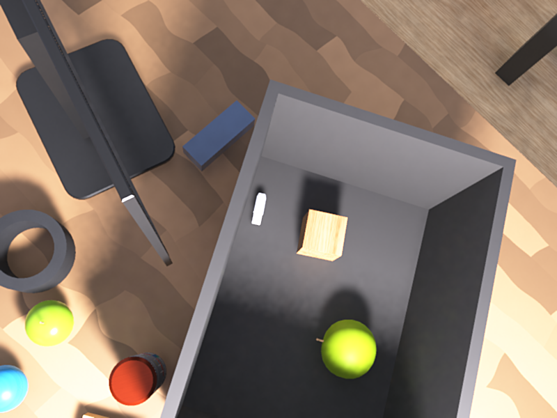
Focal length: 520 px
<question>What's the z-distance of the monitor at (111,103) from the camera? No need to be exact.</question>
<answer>78 centimetres</answer>
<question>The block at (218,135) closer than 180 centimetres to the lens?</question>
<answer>yes</answer>
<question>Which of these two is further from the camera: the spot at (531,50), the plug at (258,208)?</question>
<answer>the spot at (531,50)</answer>
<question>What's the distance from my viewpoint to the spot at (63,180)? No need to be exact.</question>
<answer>75 centimetres</answer>
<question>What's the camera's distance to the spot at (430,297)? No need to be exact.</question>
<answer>70 centimetres</answer>
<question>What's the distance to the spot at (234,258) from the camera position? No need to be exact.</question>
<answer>76 centimetres</answer>
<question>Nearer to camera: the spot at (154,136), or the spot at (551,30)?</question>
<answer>the spot at (154,136)</answer>
